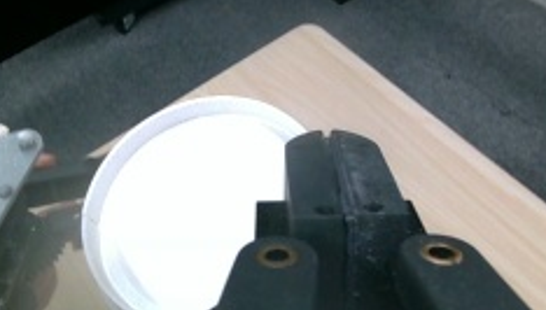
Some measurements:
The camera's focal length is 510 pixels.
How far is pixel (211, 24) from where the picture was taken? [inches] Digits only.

64.7

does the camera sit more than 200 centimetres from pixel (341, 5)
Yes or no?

no

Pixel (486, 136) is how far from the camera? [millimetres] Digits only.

1322

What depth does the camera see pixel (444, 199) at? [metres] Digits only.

0.519

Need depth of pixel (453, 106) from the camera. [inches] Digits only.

54.5

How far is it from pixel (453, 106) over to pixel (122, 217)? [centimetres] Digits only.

135.6

